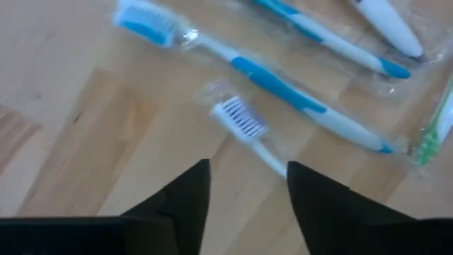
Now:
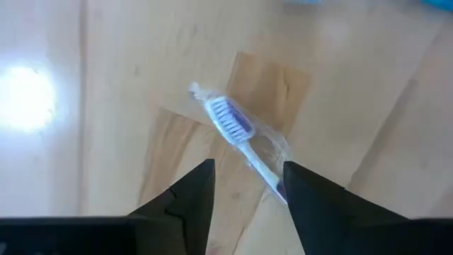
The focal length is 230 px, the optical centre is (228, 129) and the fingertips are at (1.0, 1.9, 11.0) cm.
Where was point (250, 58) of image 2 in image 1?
[106, 76]
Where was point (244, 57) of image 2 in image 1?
[100, 73]
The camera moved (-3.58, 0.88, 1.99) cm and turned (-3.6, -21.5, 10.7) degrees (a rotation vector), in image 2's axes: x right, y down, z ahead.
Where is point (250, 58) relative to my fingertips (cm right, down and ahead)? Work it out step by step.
In image 1: (106, 76)
Lens distortion: small
With the camera's turn undone = (106, 76) rotated by (3.6, 21.5, -10.7) degrees = (193, 81)
Disparity in x = 193 - 250 = -57 px
Pixels from centre = 193 - 228 = -35 px
Depth = (focal length * move right - pixels from centre * move ahead) / disparity = (230 * (-3.58) - (-35) * 1.99) / (-57) = (-823.4 - (-69.65)) / (-57) = -753.75 / (-57) = 13.2 cm
Right of the camera = (x - centre x) * depth / focal length = (250 - 228) * 13.2 / 230 = 1.3 cm
Down from the camera = (y - centre y) * depth / focal length = (58 - 129) * 13.2 / 230 = -4.1 cm
Offset = (right, down, depth) - fingertips = (1.3, -4.1, 13.2) - (1.0, 1.9, 11.0) = (0.3, -6.0, 2.2) cm
If I closed now, would that point be between the fingertips? no
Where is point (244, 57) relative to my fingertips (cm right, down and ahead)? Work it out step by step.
In image 1: (100, 73)
Lens distortion: small
With the camera's turn undone = (100, 73) rotated by (3.6, 21.5, -10.7) degrees = (188, 80)
Disparity in x = 188 - 244 = -56 px
Pixels from centre = 188 - 228 = -40 px
Depth = (focal length * move right - pixels from centre * move ahead) / disparity = (230 * (-3.58) - (-40) * 1.99) / (-56) = (-823.4 - (-79.6)) / (-56) = -743.8 / (-56) = 13.3 cm
Right of the camera = (x - centre x) * depth / focal length = (244 - 228) * 13.3 / 230 = 0.9 cm
Down from the camera = (y - centre y) * depth / focal length = (57 - 129) * 13.3 / 230 = -4.2 cm
Offset = (right, down, depth) - fingertips = (0.9, -4.2, 13.3) - (1.0, 1.9, 11.0) = (-0.1, -6.1, 2.3) cm
If I closed now, would that point be between the fingertips? no
